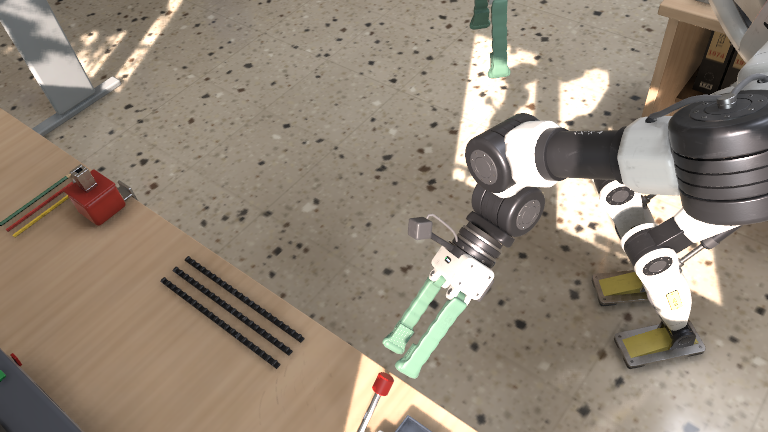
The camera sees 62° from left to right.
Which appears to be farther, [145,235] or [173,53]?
[173,53]

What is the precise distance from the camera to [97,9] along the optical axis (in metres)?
3.298

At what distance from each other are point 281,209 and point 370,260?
0.404 m

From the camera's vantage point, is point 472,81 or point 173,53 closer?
point 472,81

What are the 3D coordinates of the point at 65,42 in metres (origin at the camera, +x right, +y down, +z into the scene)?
(-1.273, -0.694, 2.570)

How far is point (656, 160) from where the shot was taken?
615 mm

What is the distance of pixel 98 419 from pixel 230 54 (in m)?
2.235

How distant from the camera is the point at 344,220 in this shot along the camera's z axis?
7.286ft

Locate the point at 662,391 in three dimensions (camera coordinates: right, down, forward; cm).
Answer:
(74.8, 47.1, 172.7)

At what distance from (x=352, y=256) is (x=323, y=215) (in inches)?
8.47

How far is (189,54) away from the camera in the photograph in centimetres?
296.0

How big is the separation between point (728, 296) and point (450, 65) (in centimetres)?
141.8

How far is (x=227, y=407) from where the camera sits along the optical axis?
3.174ft

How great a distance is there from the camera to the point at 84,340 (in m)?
1.068

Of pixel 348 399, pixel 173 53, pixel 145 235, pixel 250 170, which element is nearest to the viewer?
pixel 348 399

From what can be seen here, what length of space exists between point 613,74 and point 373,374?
80.45 inches

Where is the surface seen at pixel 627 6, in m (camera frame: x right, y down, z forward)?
(1.098, -0.945, 2.900)

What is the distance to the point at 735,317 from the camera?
185.0 cm

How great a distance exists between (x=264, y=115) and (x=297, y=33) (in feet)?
1.898

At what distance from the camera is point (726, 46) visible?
1865mm

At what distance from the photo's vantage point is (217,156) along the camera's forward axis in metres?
2.491

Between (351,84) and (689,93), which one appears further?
(351,84)

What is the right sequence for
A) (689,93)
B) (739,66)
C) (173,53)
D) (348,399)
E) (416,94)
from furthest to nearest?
(173,53) → (416,94) → (689,93) → (739,66) → (348,399)
